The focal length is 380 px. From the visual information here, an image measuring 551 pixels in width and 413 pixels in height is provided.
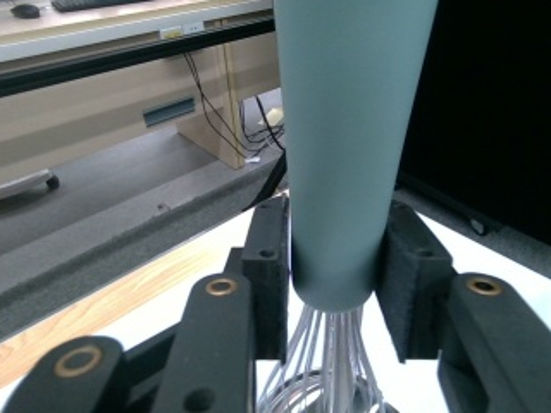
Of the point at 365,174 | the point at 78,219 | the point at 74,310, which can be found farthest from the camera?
the point at 78,219

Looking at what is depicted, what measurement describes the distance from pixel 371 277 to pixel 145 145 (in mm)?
2128

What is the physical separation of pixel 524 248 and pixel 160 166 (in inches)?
64.11

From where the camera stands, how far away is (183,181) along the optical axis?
175.3 cm

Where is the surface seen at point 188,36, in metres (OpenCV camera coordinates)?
(-0.248, -0.486, 1.079)

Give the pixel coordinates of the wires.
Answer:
(331,362)

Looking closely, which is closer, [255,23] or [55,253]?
[255,23]

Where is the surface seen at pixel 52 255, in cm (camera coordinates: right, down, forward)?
(-82.8, 18.3, 141.9)

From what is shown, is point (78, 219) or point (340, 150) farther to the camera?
point (78, 219)

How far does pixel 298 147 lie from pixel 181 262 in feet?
1.508

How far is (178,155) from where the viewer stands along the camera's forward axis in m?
1.950

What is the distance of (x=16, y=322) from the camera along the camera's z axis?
120.1 cm

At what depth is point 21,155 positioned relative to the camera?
1228 millimetres

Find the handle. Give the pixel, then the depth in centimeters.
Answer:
(348, 129), 6.7 centimeters

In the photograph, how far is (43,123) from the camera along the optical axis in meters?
1.223

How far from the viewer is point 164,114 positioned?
57.51 inches

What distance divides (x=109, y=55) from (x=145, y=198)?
80.3 cm

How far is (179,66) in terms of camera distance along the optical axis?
55.35 inches

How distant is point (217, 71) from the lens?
151.0 cm
